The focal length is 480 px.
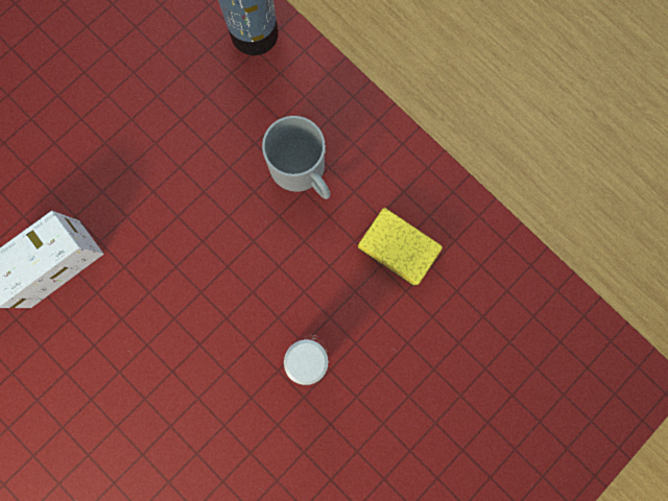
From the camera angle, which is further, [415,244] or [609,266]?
[609,266]

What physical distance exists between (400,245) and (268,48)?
1.227 feet

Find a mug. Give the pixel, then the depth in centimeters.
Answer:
(295, 154), 73.7 centimeters

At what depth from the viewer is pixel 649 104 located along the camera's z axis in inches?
65.63

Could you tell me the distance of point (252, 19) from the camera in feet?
2.186

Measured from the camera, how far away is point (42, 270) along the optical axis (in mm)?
636

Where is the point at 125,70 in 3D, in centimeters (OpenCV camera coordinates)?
(-32.6, -28.2, 75.1)

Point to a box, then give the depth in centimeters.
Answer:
(44, 259), 63.8 centimeters

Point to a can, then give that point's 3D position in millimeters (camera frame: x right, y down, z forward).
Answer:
(306, 360), at (-33, 131, 572)

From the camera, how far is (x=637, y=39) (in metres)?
1.696

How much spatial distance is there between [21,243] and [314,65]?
1.625 feet

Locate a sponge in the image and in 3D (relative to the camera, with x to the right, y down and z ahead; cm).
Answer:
[400, 246], at (9.6, -0.5, 69.5)

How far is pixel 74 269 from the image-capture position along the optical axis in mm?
692

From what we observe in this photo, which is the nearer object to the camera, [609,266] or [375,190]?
[375,190]

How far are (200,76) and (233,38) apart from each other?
0.078 metres

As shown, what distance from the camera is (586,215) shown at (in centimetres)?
161.3

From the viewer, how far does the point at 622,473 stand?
151.3 centimetres

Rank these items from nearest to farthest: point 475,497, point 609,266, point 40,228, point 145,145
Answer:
point 40,228
point 475,497
point 145,145
point 609,266

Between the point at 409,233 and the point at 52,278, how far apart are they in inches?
19.94

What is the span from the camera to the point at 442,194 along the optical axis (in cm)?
73.9

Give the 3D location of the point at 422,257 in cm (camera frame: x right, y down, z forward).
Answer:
(12.8, 1.0, 69.4)
